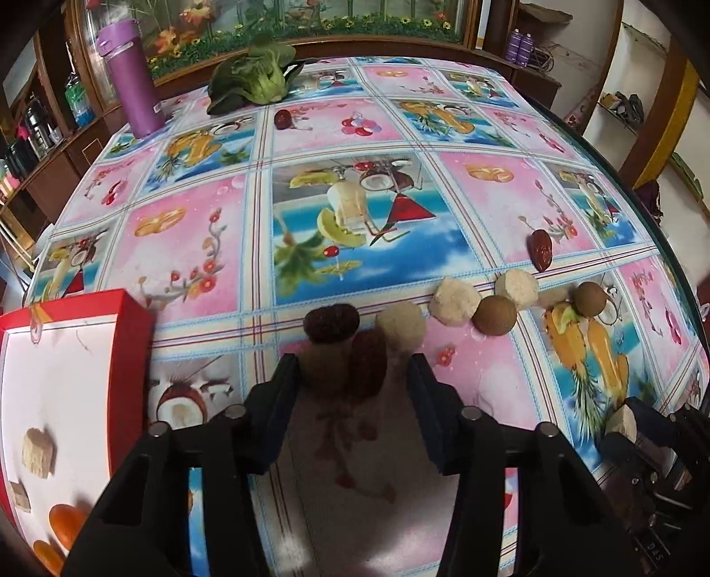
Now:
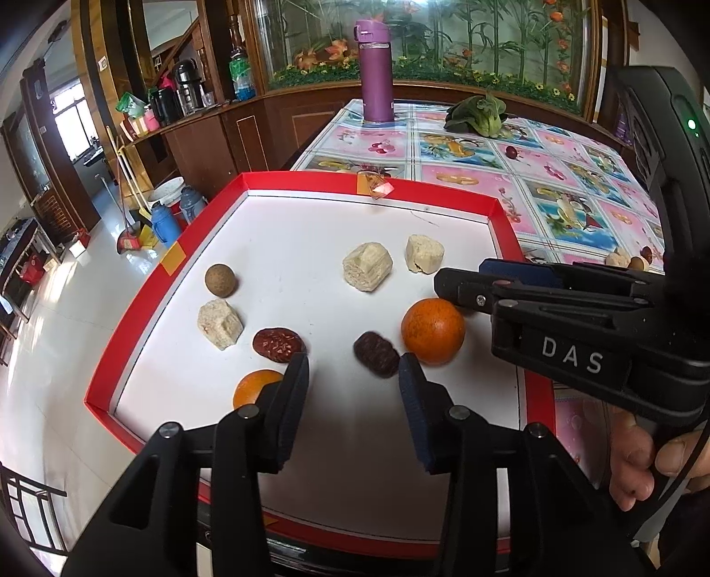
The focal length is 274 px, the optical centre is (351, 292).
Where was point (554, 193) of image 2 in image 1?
[331, 173]
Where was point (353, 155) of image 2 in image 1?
[82, 223]
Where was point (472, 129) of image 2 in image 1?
[246, 100]
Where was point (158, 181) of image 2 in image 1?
[37, 232]
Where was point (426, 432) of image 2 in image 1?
on the gripper
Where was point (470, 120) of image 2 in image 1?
[237, 90]
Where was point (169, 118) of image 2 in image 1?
[26, 170]
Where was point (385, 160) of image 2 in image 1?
[104, 217]
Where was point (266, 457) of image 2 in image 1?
on the gripper
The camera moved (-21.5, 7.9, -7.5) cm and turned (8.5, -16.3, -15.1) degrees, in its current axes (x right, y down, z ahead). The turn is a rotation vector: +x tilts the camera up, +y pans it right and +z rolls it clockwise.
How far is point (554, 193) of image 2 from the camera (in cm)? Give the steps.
In image 1: (331, 173)
Lens distortion: too large to triangulate
Depth by eye: about 27.8 cm
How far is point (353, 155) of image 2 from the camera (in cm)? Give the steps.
In image 1: (82, 223)
Lens distortion: too large to triangulate
Depth by eye: about 34.9 cm
